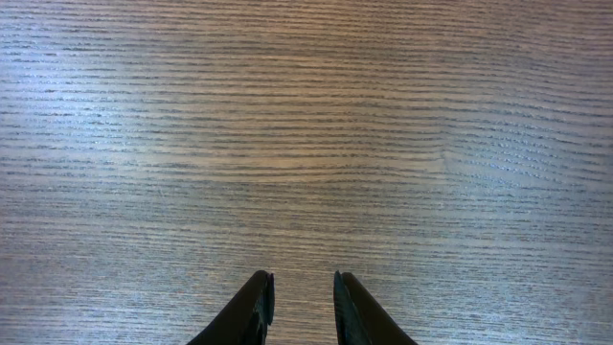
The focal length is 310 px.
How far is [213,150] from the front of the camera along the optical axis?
12.9 centimetres

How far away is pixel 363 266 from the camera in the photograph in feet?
0.443

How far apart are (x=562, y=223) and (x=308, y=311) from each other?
0.387ft

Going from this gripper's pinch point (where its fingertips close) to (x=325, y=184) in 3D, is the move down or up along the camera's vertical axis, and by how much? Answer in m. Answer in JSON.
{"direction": "up", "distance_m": 0.029}

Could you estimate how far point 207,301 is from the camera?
13.5cm

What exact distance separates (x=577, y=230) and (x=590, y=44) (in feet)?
0.259

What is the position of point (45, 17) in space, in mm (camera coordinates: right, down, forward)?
(-104, -62, 124)

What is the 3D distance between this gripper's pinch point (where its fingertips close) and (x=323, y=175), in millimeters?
50

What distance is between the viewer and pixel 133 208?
13.1cm

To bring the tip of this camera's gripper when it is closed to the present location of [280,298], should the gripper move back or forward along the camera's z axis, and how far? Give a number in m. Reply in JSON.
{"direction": "forward", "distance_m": 0.041}

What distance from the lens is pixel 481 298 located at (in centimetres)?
13.7

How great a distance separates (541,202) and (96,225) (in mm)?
192

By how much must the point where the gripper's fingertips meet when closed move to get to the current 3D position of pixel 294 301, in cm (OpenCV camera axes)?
(-0.4, 2.2, 4.1)

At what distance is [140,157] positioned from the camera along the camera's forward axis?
0.129m

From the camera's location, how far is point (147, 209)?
0.131 m

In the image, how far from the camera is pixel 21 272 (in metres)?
0.133

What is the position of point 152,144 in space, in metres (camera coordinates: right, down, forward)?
(-0.063, -0.011, 0.129)

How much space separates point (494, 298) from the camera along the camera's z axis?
0.137m

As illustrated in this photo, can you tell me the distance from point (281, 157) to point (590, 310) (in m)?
0.154

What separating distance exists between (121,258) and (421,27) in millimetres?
159

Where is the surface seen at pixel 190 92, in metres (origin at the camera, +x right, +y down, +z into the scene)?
(-0.047, -0.032, 0.127)

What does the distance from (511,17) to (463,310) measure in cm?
12.6
